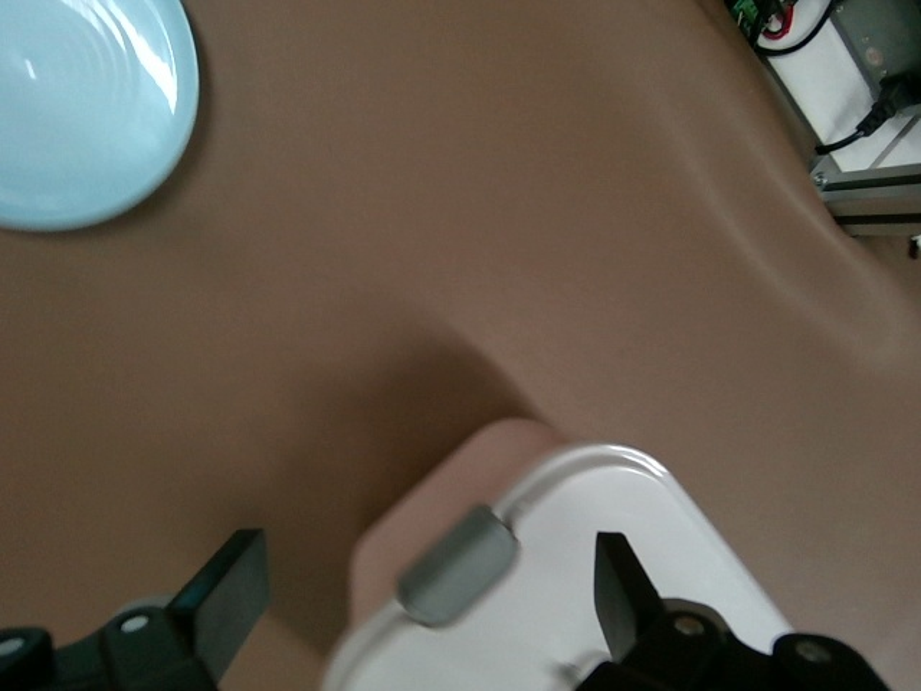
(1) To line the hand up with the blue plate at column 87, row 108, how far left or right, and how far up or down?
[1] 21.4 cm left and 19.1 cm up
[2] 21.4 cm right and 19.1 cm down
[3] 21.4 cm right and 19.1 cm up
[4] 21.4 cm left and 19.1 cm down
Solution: 1
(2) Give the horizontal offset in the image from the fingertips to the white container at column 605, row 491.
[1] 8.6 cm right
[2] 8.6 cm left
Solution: 1
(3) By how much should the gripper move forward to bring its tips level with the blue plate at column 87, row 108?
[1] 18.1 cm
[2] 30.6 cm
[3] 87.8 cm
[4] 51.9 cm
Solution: 1
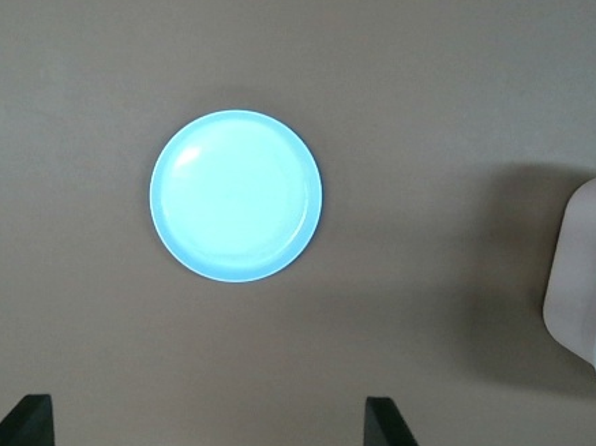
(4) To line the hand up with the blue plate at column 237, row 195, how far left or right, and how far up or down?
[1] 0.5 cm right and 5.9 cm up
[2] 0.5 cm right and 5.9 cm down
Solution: 1
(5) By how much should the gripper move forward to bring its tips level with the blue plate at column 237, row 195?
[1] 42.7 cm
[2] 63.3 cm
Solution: 1
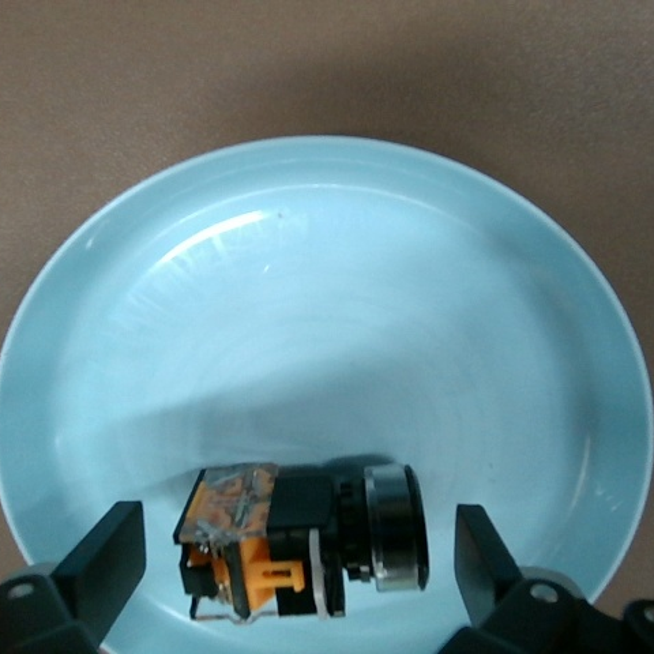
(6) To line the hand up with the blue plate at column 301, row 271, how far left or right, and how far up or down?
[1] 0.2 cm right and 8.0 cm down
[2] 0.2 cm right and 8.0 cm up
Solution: 2
